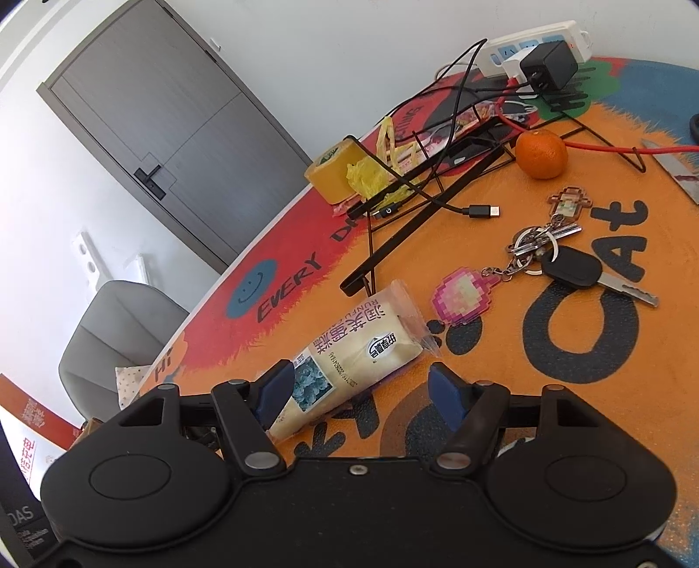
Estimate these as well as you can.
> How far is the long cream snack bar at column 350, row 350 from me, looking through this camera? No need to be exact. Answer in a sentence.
Seen from the camera, the long cream snack bar at column 350, row 350 lies at a depth of 185 mm.
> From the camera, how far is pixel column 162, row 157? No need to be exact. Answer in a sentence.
Pixel column 162, row 157 appears at a camera distance of 1441 mm.
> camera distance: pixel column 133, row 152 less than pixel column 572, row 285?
No.
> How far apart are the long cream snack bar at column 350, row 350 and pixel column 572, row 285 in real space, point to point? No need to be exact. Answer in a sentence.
The actual distance between the long cream snack bar at column 350, row 350 and pixel column 572, row 285 is close to 131 mm.
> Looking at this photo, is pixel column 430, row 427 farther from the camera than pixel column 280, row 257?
No.
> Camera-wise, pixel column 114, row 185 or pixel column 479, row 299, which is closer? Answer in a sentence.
Depth-wise, of pixel column 114, row 185 and pixel column 479, row 299, the nearer is pixel column 479, row 299.
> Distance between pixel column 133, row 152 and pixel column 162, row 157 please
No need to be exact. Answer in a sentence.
The distance from pixel column 133, row 152 to pixel column 162, row 157 is 183 mm.
